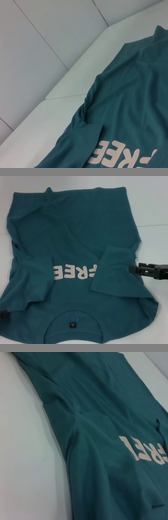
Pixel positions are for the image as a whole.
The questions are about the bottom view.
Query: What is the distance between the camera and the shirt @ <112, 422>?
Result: roughly 39.8 centimetres
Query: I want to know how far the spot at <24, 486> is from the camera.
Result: roughly 21.4 centimetres
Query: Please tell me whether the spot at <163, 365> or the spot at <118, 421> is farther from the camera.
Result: the spot at <163, 365>
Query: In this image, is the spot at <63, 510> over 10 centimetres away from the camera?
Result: yes
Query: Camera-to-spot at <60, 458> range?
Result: roughly 27.0 centimetres
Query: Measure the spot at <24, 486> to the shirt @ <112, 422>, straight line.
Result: roughly 22.9 centimetres
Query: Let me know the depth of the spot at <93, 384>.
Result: roughly 47.2 centimetres
